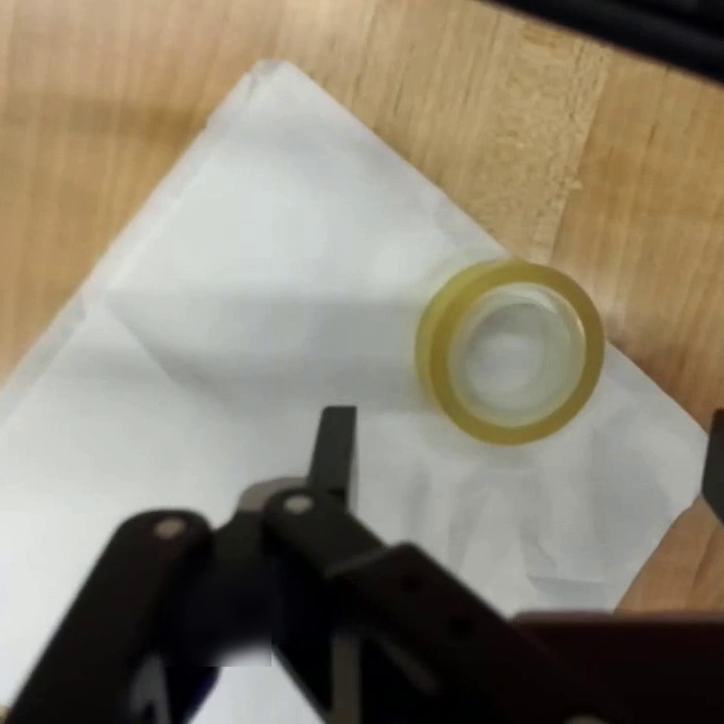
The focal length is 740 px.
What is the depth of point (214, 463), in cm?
18.4
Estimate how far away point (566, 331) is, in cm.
19.4
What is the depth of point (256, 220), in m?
0.17
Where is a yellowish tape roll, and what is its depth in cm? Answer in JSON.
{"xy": [509, 300], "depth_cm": 18.9}
